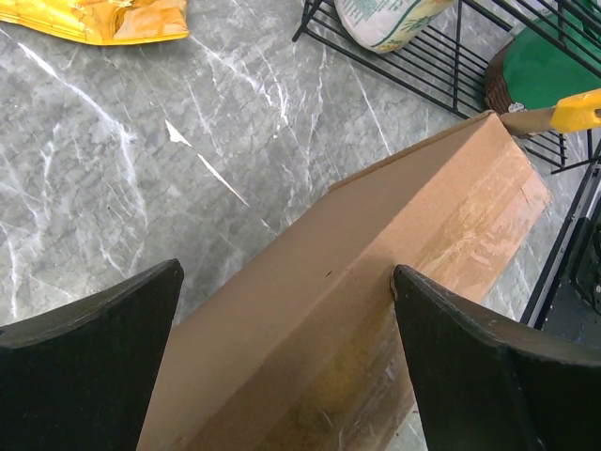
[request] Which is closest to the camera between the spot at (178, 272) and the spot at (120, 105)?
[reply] the spot at (178, 272)
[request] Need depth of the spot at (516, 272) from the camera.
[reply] approximately 46.2 centimetres
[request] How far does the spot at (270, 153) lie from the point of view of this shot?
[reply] approximately 34.4 centimetres
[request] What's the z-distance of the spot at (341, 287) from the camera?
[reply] approximately 13.9 centimetres
